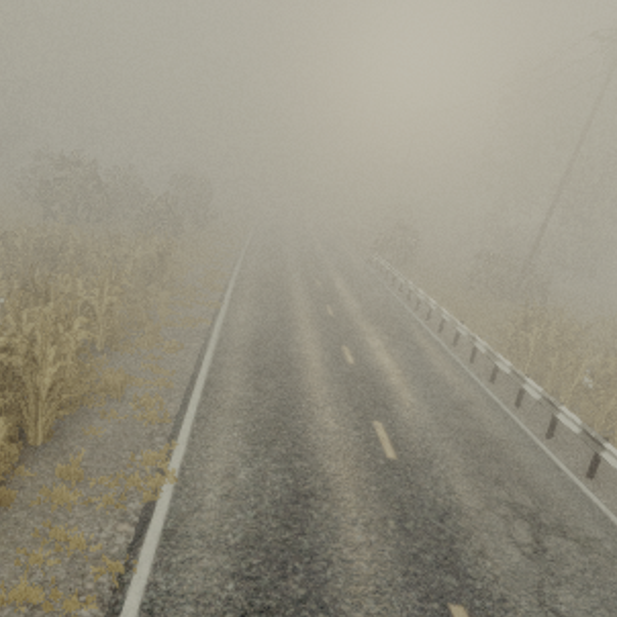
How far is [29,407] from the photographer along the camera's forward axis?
377 inches

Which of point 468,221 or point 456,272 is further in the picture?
point 468,221

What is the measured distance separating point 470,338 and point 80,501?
14790 mm

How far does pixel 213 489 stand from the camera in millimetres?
9047

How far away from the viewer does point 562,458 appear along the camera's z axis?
13.7 m

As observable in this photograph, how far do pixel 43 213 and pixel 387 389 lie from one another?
964 inches

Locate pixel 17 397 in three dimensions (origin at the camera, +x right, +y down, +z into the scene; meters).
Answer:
(-4.48, 1.38, 9.53)

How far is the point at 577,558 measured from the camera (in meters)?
9.13

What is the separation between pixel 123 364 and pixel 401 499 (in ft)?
24.5

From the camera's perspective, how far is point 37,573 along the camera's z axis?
21.9ft

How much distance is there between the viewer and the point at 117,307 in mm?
17129

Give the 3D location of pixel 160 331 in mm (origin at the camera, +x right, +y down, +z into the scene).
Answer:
(-4103, 739, 17723)

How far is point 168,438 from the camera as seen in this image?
35.7ft

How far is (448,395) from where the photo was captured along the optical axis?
16.0 m

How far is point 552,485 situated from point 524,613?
469cm

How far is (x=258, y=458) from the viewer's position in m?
10.3

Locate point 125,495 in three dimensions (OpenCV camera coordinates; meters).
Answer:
(-2.60, 2.66, 8.72)

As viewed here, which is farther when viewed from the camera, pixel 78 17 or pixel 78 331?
pixel 78 17

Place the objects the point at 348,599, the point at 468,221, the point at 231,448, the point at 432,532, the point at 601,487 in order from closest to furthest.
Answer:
the point at 348,599, the point at 432,532, the point at 231,448, the point at 601,487, the point at 468,221

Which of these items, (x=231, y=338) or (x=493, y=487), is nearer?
(x=493, y=487)

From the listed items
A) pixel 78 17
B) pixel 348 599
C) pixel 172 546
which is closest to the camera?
pixel 348 599
